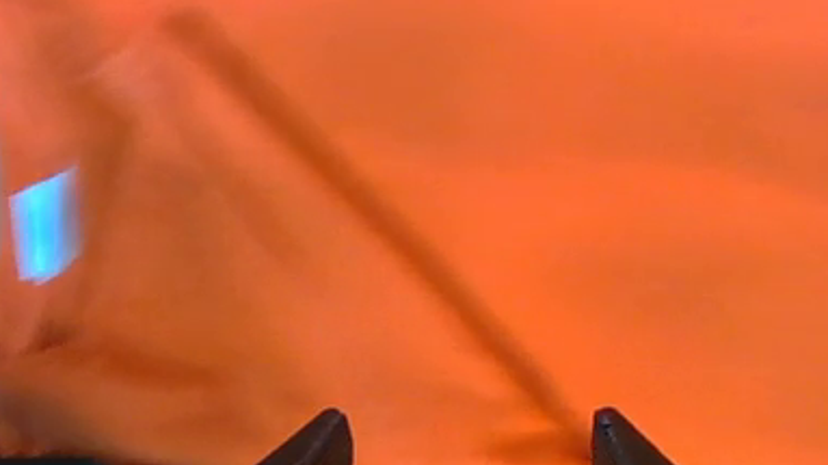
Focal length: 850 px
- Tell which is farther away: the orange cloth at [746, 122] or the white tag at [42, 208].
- the white tag
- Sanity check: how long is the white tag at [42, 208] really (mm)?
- approx. 29mm
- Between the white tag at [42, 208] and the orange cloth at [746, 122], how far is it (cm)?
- approx. 20cm
